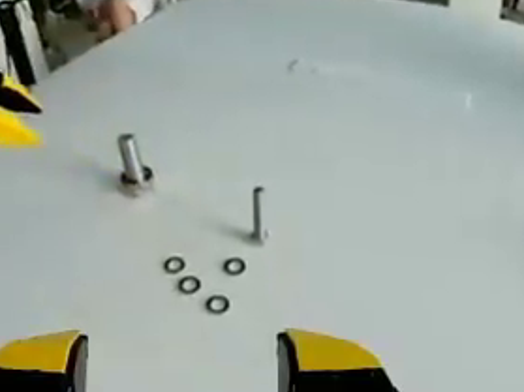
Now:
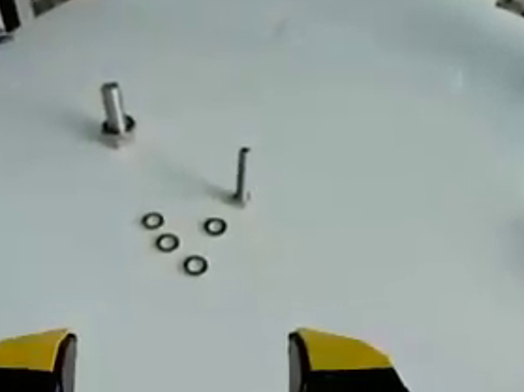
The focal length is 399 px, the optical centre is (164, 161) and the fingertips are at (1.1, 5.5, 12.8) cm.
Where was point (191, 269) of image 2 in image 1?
[213, 308]
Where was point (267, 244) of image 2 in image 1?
[286, 278]
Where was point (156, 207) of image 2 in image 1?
[177, 251]
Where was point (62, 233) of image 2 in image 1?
[86, 281]
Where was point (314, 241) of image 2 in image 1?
[332, 271]
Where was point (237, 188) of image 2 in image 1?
[254, 227]
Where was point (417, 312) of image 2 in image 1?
[437, 331]
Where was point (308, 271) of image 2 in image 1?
[328, 301]
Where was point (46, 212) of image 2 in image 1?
[69, 262]
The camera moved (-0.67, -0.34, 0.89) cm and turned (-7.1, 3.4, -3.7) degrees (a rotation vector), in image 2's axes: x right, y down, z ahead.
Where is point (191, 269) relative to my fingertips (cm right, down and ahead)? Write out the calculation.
Same point in image 1: (213, 308)
Lens distortion: too large to triangulate
Depth by eye ≈ 29.5 cm
Right of the camera ≈ 2.0 cm
Down from the camera ≈ 8.2 cm
From the fingertips = (right, down, depth) - fingertips = (2.0, 8.2, 29.5) - (1.1, 5.5, 12.8) = (0.9, 2.7, 16.7) cm
Is that point where the fingertips would close? no
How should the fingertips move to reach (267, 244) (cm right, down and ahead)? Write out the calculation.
Same point in image 1: (286, 278)
Lens distortion: too large to triangulate
Depth by eye ≈ 30.6 cm
Right of the camera ≈ 8.2 cm
Down from the camera ≈ 6.6 cm
From the fingertips = (right, down, depth) - fingertips = (8.2, 6.6, 30.6) - (1.1, 5.5, 12.8) = (7.1, 1.1, 17.8) cm
Is that point where the fingertips would close? no
